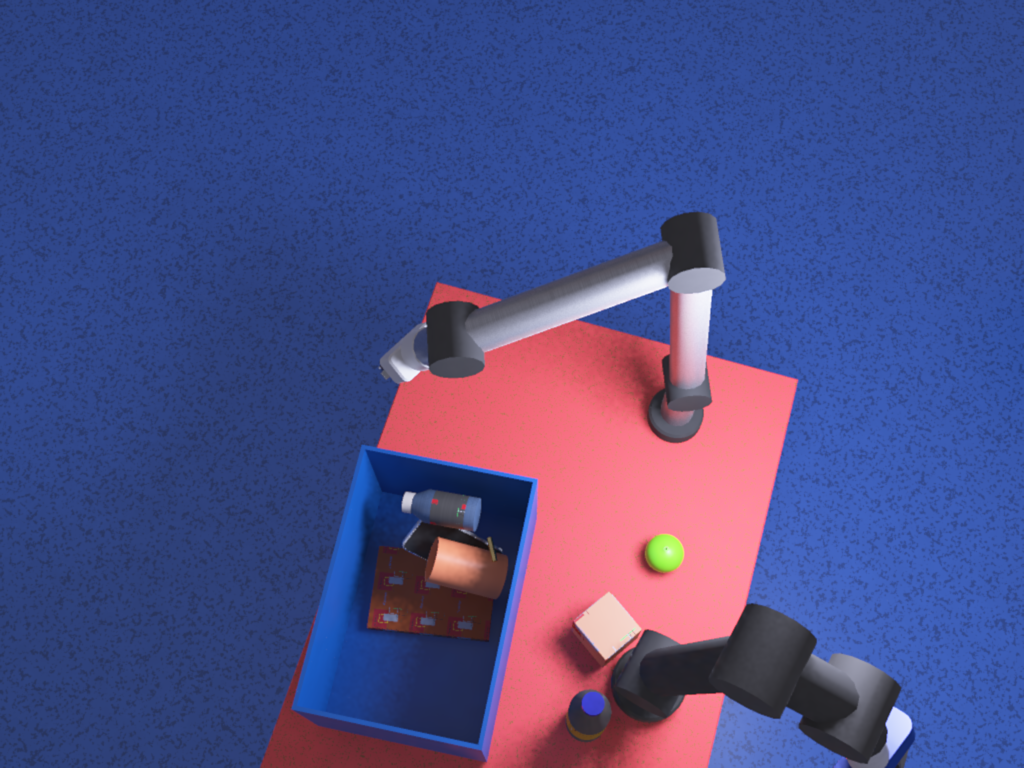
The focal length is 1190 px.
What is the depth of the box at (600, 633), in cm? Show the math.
Real size ≈ 8.0 cm
Edges: (585, 646), (626, 611)
Size in the image = √((626 − 585)² + (646 − 611)²) = 54 px
Depth = focal length × real size ÷ size in the image = 1190 × 8.0 ÷ 54 = 176.3 cm
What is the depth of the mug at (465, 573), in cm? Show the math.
Real size ≈ 6.7 cm
Edges: (461, 590), (472, 546)
Size in the image = √((472 − 461)² + (590 − 546)²) = 45 px
Depth = focal length × real size ÷ size in the image = 1190 × 6.7 ÷ 45 = 177.2 cm
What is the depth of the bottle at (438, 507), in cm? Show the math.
Real size ≈ 11.5 cm
Edges: (403, 501), (479, 515)
Size in the image = √((479 − 403)² + (515 − 501)²) = 77 px
Depth = focal length × real size ÷ size in the image = 1190 × 11.5 ÷ 77 = 177.7 cm
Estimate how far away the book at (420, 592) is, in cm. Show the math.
Real size ≈ 18.5 cm
Edges: (373, 587), (492, 600)
Size in the image = √((492 − 373)² + (600 − 587)²) = 120 px
Depth = focal length × real size ÷ size in the image = 1190 × 18.5 ÷ 120 = 183.5 cm
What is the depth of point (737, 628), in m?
1.302
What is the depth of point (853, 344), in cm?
282.9
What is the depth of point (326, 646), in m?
1.715
